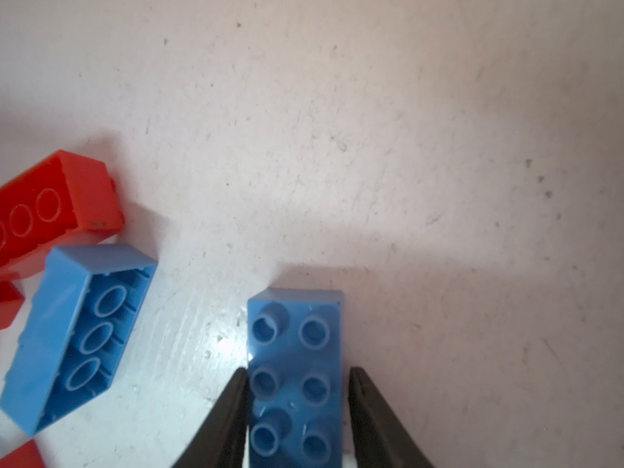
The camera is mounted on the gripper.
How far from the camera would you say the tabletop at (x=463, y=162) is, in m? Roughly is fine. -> 0.09 meters
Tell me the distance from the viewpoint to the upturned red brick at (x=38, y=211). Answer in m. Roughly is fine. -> 0.10 meters
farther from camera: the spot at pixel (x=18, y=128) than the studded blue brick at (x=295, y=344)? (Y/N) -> Y
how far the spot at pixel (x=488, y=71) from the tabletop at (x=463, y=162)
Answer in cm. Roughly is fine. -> 3 centimeters
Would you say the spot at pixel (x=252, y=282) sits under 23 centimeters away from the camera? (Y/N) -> Y
